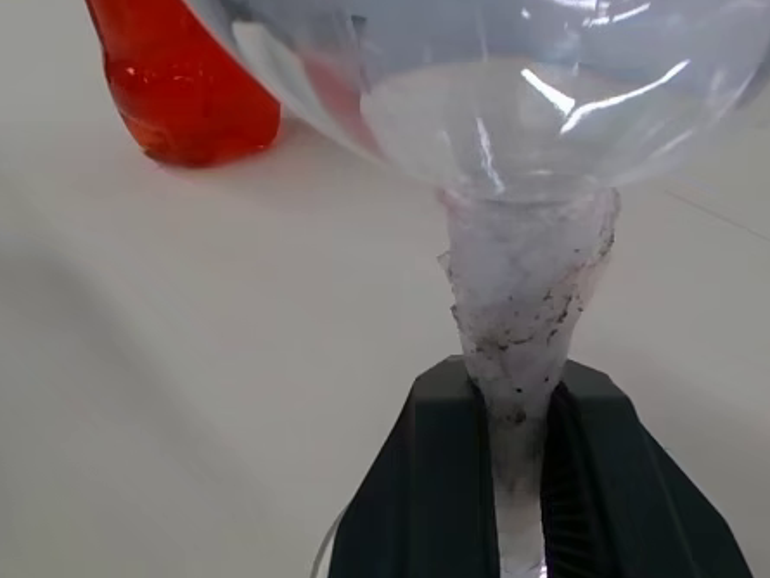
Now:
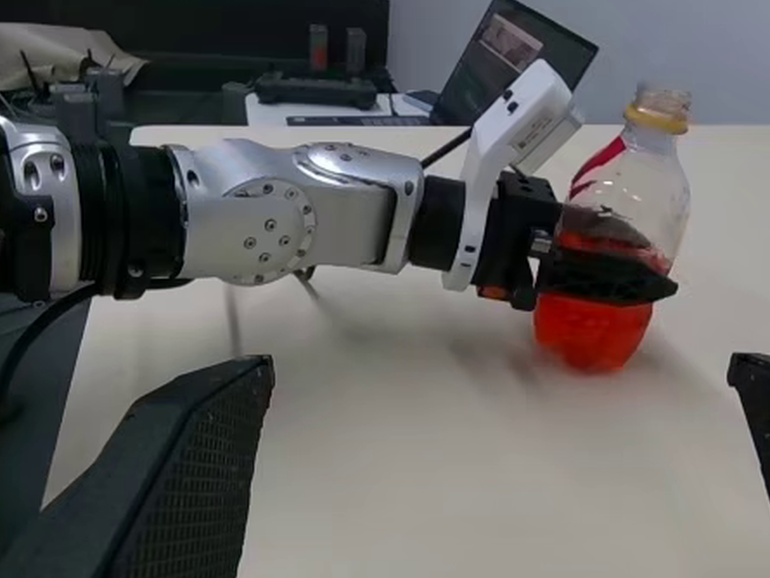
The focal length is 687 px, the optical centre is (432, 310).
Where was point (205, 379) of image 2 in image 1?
on the gripper
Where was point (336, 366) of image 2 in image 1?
out of view
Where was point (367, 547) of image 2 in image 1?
out of view
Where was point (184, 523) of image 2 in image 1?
on the gripper
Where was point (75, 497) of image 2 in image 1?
on the gripper
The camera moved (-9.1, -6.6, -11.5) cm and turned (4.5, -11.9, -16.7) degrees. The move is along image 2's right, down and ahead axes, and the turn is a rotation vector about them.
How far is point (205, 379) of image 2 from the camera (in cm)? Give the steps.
In image 1: it moves with the camera, so can't triangulate
Depth ≈ 8.6 cm
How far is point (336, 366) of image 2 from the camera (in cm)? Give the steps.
In image 1: out of view, so can't triangulate
Depth ≈ 36.4 cm
